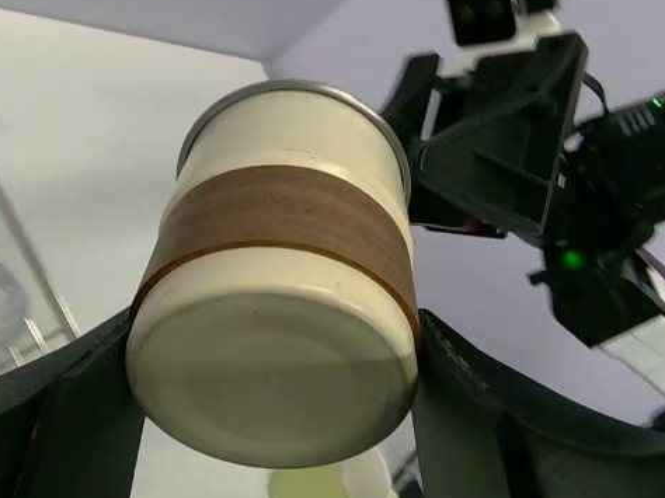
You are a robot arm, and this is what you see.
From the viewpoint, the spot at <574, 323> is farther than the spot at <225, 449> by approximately 26.1 cm.
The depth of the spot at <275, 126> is 13.8 cm.
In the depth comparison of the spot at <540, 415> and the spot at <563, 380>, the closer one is the spot at <540, 415>.
